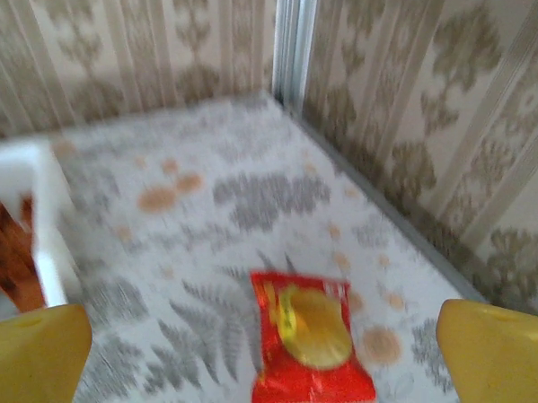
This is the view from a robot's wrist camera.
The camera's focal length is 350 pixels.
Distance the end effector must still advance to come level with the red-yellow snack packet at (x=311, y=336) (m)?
That'd be 0.108 m.
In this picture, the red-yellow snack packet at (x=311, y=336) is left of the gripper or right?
Hmm, right.
